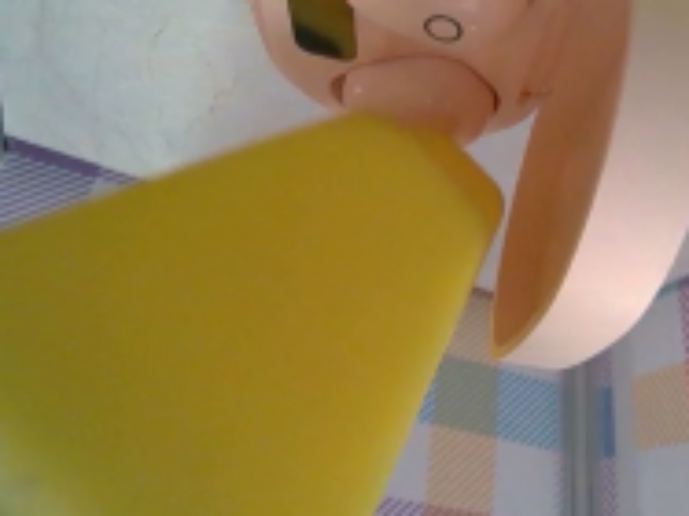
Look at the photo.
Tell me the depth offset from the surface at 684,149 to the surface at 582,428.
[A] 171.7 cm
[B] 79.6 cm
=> [B]
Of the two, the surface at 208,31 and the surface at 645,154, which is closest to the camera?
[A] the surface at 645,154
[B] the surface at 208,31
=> [A]
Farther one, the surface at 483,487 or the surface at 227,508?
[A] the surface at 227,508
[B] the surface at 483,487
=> [B]
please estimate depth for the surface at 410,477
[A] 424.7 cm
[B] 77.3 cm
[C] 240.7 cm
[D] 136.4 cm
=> [B]
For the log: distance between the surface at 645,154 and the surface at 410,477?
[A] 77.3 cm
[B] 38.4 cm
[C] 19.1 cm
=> [A]
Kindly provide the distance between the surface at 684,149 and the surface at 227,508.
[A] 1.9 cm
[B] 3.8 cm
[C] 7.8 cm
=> [B]
